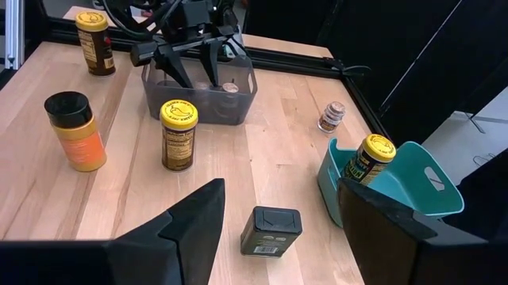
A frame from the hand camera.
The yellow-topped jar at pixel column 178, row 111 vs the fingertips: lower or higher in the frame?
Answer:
higher
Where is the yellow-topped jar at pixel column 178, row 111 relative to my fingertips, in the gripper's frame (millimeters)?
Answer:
112 mm to the left, then 23 mm down, then 236 mm forward
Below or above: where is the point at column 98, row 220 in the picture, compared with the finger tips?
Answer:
below
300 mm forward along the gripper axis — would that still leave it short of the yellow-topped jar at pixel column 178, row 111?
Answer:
no
